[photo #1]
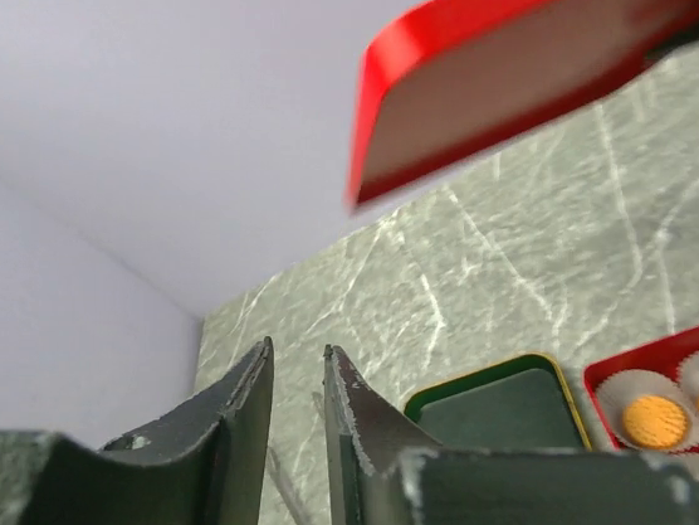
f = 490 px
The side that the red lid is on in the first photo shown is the right.
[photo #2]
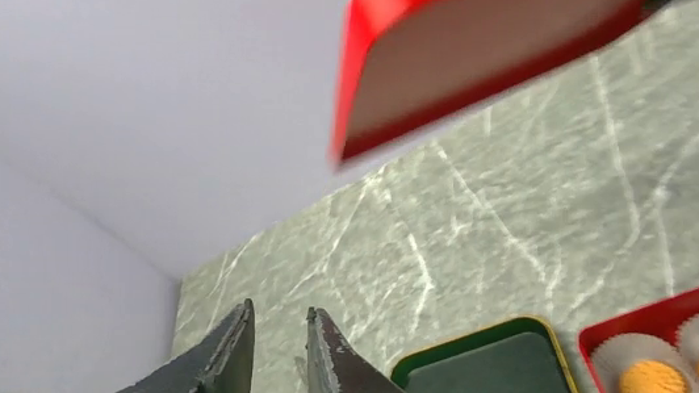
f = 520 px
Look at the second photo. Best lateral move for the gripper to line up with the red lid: right.
